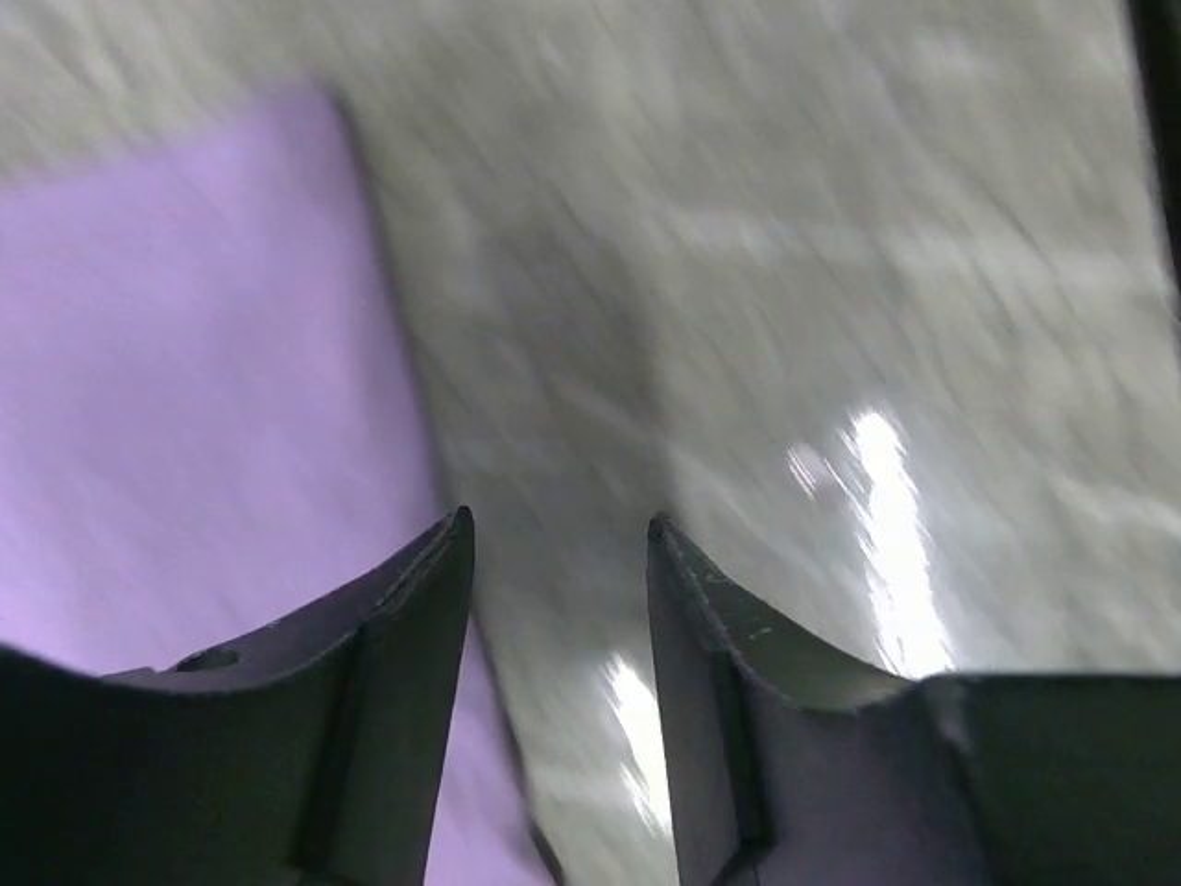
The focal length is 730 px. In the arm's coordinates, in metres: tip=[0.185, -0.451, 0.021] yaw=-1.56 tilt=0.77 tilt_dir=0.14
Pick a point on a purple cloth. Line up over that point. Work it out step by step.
Purple cloth: at (214, 443)
Where the gripper would land: (564, 526)
Offset right in the image ~ -0.080 m
Offset up in the image ~ 0.016 m
Image right, in the arm's axes = (cos(yaw), sin(yaw)) = (cos(-1.56), sin(-1.56)) = (0.011, -1.000)
Image up, in the arm's axes = (-sin(yaw), cos(yaw)) = (1.000, 0.011)
Move = offset right * image right + offset up * image up = -0.080 * (0.011, -1.000) + 0.016 * (1.000, 0.011) = (0.015, 0.080) m
Target = tip + move = (0.185, -0.451) + (0.015, 0.080) = (0.200, -0.371) m
Distance to move = sqrt(0.015**2 + 0.080**2) = 0.081 m
Lined up to begin with (within 0.02 m)? 0.081 >= 0.02, so no
